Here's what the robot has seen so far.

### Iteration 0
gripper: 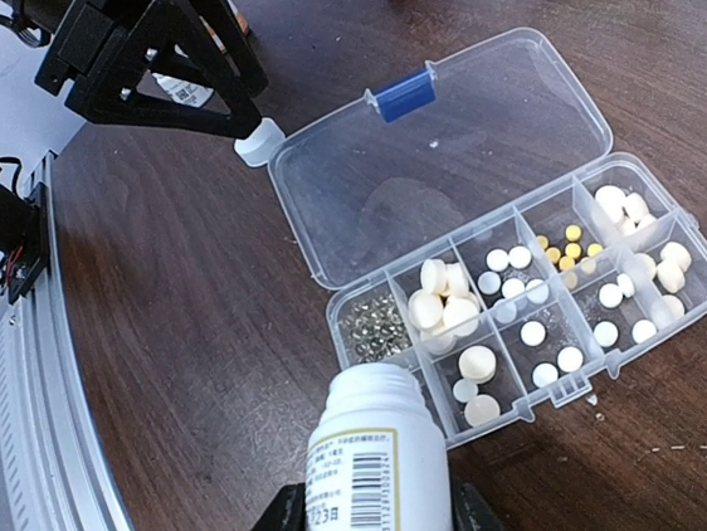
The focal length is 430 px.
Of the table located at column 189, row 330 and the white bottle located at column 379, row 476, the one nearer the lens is the white bottle.
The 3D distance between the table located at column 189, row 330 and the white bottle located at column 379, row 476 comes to 6.2 in.

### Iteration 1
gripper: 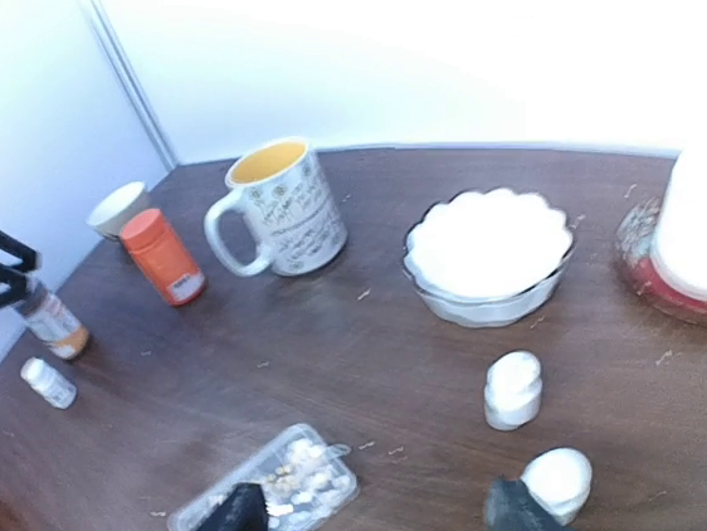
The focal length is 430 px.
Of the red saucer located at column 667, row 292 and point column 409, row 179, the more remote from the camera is point column 409, row 179.
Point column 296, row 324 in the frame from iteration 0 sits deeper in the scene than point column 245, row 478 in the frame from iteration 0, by 1.0 in.
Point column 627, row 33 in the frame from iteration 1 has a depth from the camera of 15.0 in.
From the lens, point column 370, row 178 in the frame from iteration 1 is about 21.8 in away.
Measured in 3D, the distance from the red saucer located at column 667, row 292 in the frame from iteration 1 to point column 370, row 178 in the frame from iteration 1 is 15.1 in.
